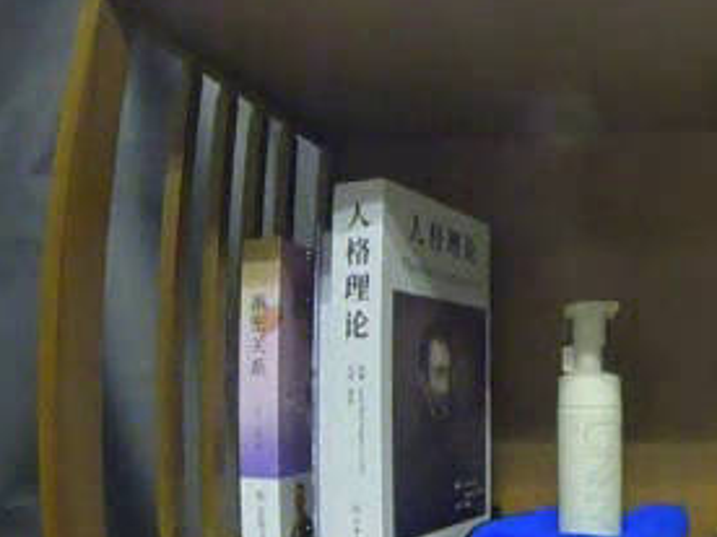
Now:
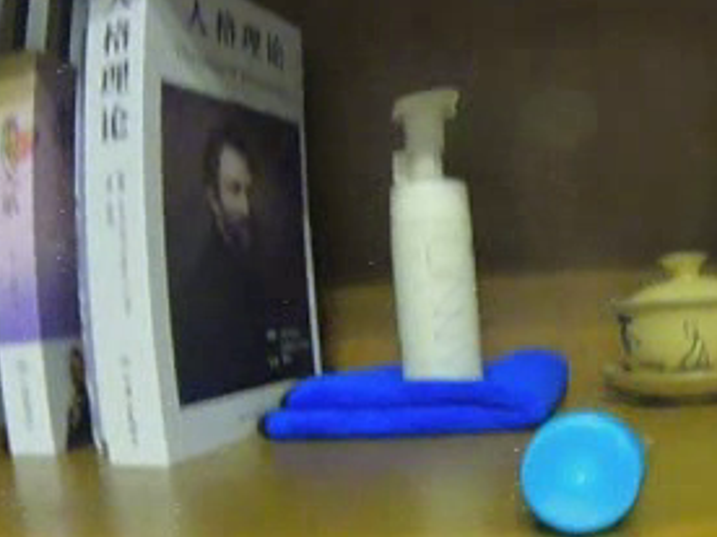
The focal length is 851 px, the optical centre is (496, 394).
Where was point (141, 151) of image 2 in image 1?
[377, 349]
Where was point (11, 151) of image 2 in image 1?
[260, 323]
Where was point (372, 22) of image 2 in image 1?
[548, 208]
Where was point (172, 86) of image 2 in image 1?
[400, 294]
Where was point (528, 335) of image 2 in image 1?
[659, 492]
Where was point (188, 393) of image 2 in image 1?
[400, 534]
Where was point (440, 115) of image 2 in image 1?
[602, 319]
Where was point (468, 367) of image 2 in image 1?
[611, 524]
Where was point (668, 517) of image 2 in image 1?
out of view
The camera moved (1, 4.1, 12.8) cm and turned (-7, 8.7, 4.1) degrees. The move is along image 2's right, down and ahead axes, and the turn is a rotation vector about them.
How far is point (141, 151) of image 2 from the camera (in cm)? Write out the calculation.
Match in image 1: (377, 349)
Lens distortion: too large to triangulate
Depth ≈ 33.4 cm
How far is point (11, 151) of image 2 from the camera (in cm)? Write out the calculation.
Match in image 1: (260, 323)
Lens distortion: too large to triangulate
Depth ≈ 37.2 cm
